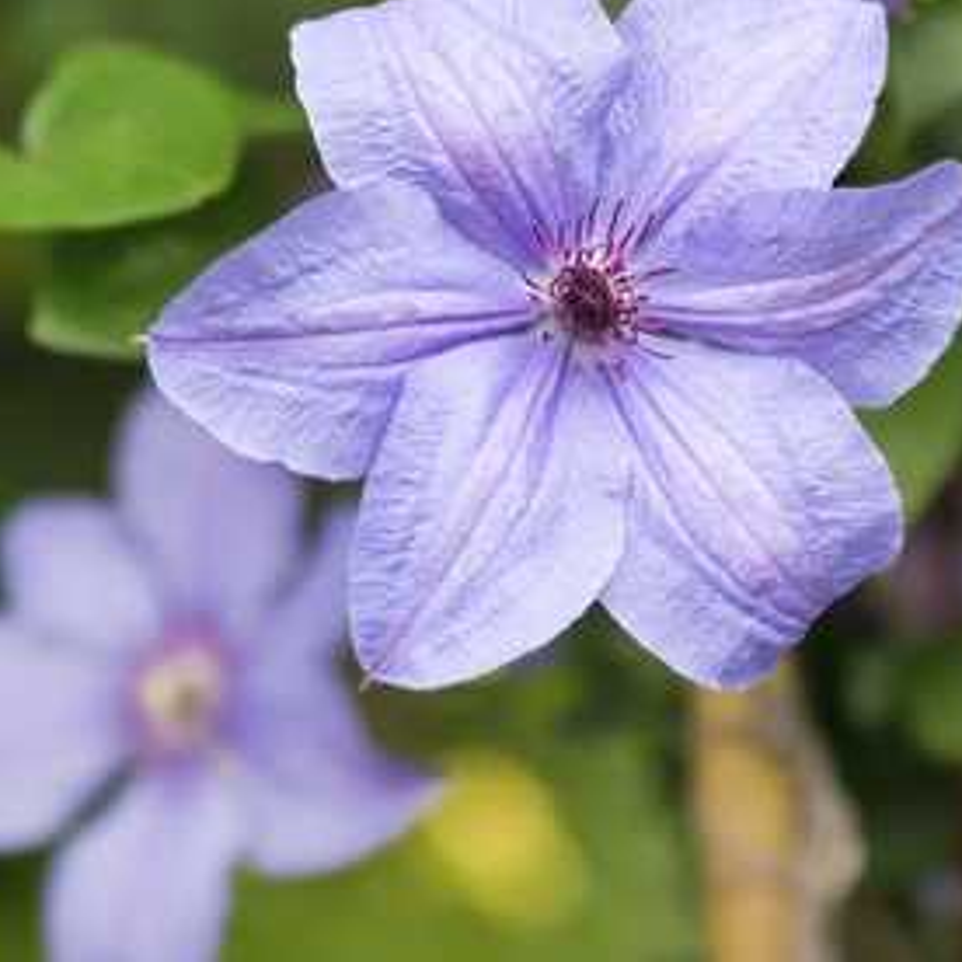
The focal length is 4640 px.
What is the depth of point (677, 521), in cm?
55.7
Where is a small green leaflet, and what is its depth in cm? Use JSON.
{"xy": [99, 148], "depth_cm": 60.9}
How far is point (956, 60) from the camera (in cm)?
64.5
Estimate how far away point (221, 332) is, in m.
0.54
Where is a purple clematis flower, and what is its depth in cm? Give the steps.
Position in the image: (590, 311)
Opposite edges: (242, 451), (953, 165)
Size in pixels = √((953 - 242)² + (451 - 165)²) = 766 px
Real size ≈ 9.1 cm
Distance = focal length × real size / size in pixels = 4640 × 9.1 / 766 = 55.1 cm
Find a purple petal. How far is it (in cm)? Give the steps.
Position in the image: (329, 325)
Opposite edges: (172, 402), (482, 252)
Size in pixels = √((482 - 172)² + (402 - 252)²) = 344 px
Real size ≈ 4.1 cm
Distance = focal length × real size / size in pixels = 4640 × 4.1 / 344 = 55.3 cm
